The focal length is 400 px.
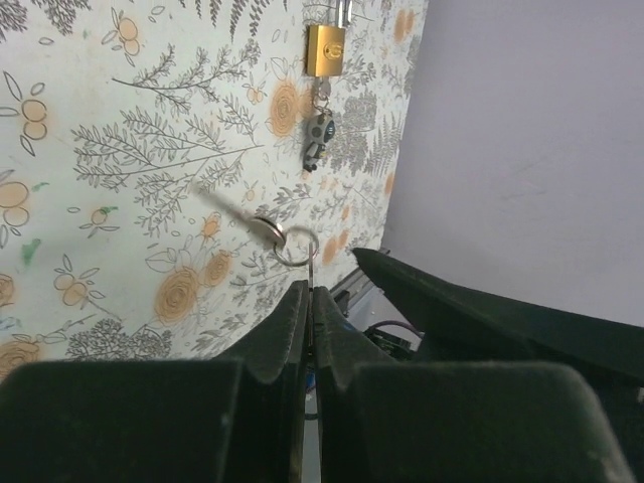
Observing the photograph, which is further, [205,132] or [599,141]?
[599,141]

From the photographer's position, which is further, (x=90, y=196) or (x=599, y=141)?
(x=599, y=141)

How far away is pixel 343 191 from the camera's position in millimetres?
493

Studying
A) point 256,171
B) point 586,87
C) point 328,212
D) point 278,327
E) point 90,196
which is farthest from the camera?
point 586,87

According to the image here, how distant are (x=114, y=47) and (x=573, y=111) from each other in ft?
2.017

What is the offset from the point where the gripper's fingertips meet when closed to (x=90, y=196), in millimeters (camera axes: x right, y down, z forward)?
(-111, -42, 47)

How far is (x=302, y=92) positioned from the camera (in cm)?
34.5

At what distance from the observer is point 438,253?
0.716m

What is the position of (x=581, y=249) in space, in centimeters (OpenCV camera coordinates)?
(41.8, 0.6, 61.2)

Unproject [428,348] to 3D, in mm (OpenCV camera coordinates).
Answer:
(59, 53, 203)

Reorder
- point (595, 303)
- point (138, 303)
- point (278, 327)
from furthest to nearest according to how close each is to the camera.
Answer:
point (595, 303) → point (138, 303) → point (278, 327)

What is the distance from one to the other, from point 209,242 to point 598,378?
0.239 m

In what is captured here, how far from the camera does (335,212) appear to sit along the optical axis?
0.487 m

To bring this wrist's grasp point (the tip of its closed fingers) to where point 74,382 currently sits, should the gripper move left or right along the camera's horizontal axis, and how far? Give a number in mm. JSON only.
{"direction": "left", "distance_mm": 19}

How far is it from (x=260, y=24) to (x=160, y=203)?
5.65 inches

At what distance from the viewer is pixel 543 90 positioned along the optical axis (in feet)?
1.888

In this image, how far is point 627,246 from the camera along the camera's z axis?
0.583 meters

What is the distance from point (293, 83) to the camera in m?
0.328

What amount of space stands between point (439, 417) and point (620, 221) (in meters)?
0.707

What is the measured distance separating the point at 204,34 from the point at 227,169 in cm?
8.8

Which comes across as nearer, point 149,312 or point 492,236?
point 149,312

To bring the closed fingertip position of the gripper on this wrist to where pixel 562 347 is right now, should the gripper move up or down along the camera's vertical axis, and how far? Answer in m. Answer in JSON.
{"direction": "down", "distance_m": 0.023}

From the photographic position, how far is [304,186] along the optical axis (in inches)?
15.61

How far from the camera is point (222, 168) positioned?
0.280 metres

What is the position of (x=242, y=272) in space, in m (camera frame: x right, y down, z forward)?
(-0.062, 0.023, 0.339)

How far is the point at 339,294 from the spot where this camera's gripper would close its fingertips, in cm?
43.8

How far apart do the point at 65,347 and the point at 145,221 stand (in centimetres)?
7.9
